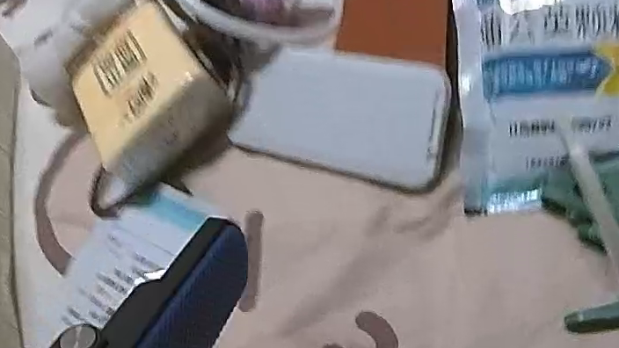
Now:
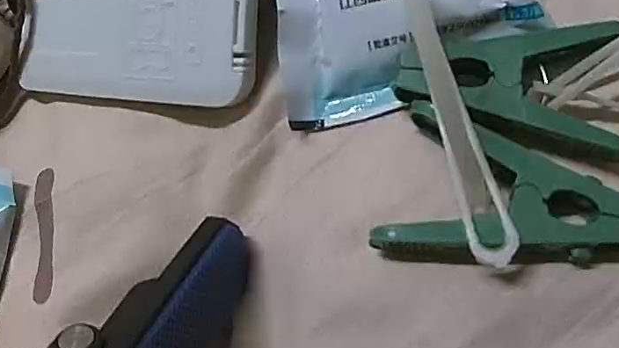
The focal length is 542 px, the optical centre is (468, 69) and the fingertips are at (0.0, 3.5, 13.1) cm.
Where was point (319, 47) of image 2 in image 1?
[488, 155]
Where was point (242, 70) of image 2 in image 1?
[433, 165]
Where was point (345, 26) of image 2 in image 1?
[510, 145]
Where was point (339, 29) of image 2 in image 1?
[506, 146]
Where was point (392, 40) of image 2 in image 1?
[544, 162]
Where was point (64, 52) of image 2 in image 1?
[276, 122]
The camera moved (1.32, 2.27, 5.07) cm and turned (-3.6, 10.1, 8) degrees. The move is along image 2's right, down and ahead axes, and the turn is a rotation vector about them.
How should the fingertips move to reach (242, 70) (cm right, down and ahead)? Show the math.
Same point in image 1: (433, 165)
Lens distortion: too large to triangulate
Depth by eye ≈ 11.1 cm
Right of the camera ≈ -4.9 cm
Down from the camera ≈ 0.0 cm
Offset = (right, down, depth) - fingertips = (-4.9, 0.0, 11.1) - (0.0, 3.5, 13.1) = (-4.9, -3.5, -2.0) cm
Would closing now pinch that exact spot? no
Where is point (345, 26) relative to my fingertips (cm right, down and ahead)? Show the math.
Same point in image 1: (510, 145)
Lens distortion: small
Corrected for the turn = (510, 145) rotated by (3.6, -10.1, -8) degrees = (422, 111)
Shift in y = 111 - 26 = 85 px
Pixels from centre = 111 - 69 = 42 px
Depth = (focal length × move down - pixels from centre × move ahead) / shift = (542 × 2.27 - 42 × 5.07) / 85 = (1230.34 - 212.94) / 85 = 1017.4 / 85 = 12.0 cm
Right of the camera = (x - centre x) × depth / focal length = (345 - 468) × 12.0 / 542 = -2.7 cm
Down from the camera = (y - centre y) × depth / focal length = (26 - 69) × 12.0 / 542 = -1.0 cm
Offset = (right, down, depth) - fingertips = (-2.7, -1.0, 12.0) - (0.0, 3.5, 13.1) = (-2.7, -4.5, -1.1) cm
Would closing now pinch that exact spot? no
